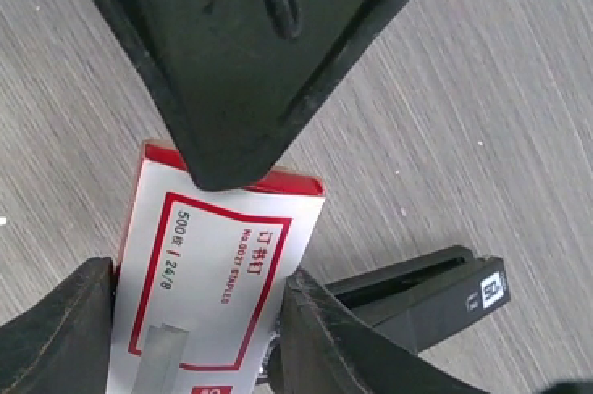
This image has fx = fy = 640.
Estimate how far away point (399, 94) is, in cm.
33.9
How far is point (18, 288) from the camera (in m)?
0.279
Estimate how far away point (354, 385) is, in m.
0.078
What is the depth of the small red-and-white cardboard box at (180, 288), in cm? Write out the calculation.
Actual size ~ 3.5 cm
Edge pixels: (120, 275), (278, 310)
Size in the image = sqrt((278 - 120)**2 + (310 - 275)**2) = 162 px
Distance from the camera = focal length * actual size / size in the image = 640 * 3.5 / 162 = 13.8 cm
